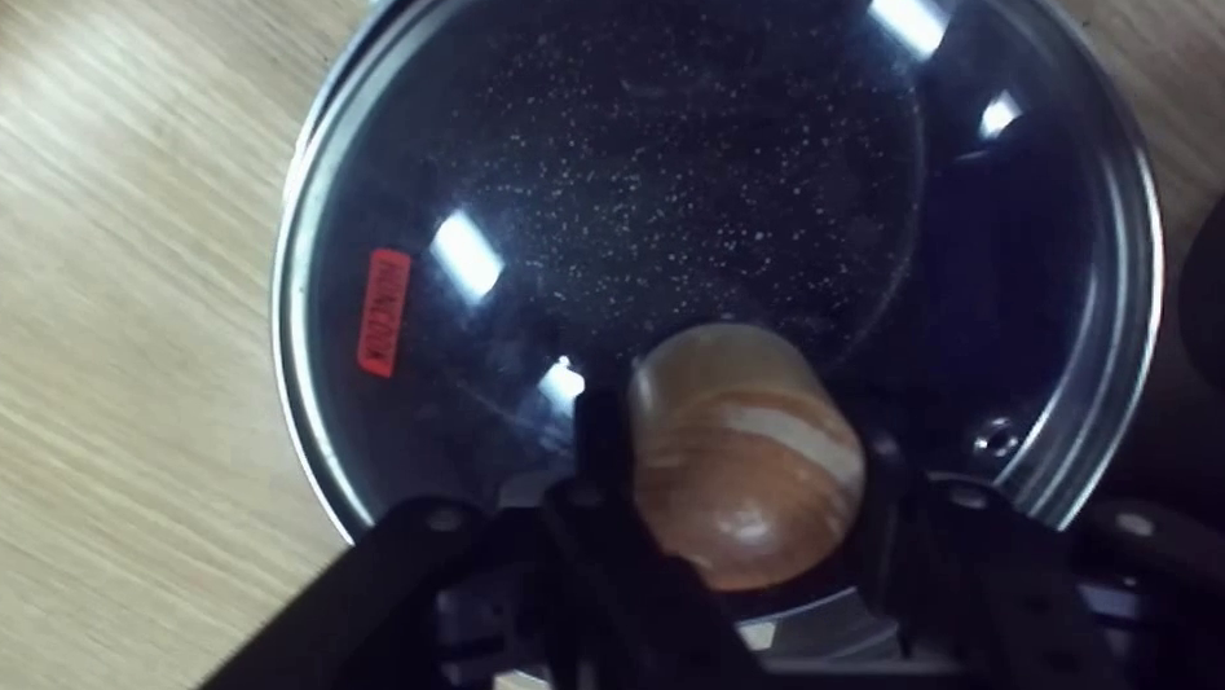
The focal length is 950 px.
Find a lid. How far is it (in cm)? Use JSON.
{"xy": [885, 181], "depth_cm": 18.2}
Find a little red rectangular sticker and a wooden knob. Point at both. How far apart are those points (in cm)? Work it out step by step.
Little red rectangular sticker: pixel (391, 266), depth ~ 18.2 cm
Wooden knob: pixel (747, 443), depth ~ 14.0 cm
Offset across the image ~ 6.7 cm
Depth offset = 18.2 - 14.0 = 4.2 cm
Straight-line distance = sqrt(offset across the image**2 + depth offset**2) = sqrt(6.7**2 + 4.2**2) = 7.9 cm
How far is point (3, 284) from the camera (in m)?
0.277
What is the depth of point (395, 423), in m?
0.189
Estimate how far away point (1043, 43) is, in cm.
17.3
